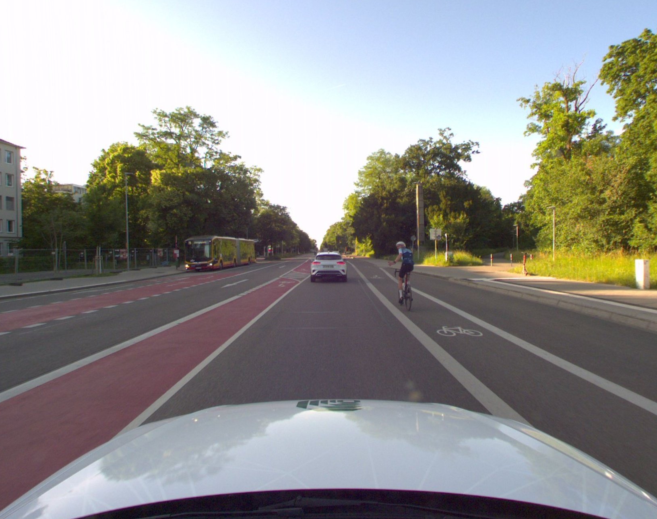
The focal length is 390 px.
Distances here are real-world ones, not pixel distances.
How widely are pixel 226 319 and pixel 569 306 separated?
8604 mm

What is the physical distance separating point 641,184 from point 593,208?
325 cm

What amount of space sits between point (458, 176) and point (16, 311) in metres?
58.9

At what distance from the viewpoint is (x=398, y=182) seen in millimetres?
66777

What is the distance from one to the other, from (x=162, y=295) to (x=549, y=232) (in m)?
32.9

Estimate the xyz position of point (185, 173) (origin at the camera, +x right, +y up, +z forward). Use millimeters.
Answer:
(-18861, 11191, 50909)

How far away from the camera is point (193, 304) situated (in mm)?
11650

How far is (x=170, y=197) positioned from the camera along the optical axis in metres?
48.2

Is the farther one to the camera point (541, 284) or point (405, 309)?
point (541, 284)

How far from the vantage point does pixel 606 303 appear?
32.3 ft

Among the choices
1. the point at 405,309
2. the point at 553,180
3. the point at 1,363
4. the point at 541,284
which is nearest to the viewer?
the point at 1,363

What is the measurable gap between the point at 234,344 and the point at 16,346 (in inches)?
155

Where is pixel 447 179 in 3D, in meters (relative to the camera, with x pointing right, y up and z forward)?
(18.42, 12.29, 60.89)

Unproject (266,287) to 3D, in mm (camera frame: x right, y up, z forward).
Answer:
(-2704, -1183, 16969)

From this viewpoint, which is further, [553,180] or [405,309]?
[553,180]

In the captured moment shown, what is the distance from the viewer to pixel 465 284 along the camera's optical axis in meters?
18.1

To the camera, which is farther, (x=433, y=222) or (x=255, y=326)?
(x=433, y=222)

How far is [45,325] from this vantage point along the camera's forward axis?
891cm

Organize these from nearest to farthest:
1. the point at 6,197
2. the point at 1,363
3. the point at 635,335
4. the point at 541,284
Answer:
the point at 1,363 < the point at 635,335 < the point at 541,284 < the point at 6,197

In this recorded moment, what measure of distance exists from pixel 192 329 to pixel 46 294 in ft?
51.5

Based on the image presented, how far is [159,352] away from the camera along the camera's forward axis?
19.8 feet

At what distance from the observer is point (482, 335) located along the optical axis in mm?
7083

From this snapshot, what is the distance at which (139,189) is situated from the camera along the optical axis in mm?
56203
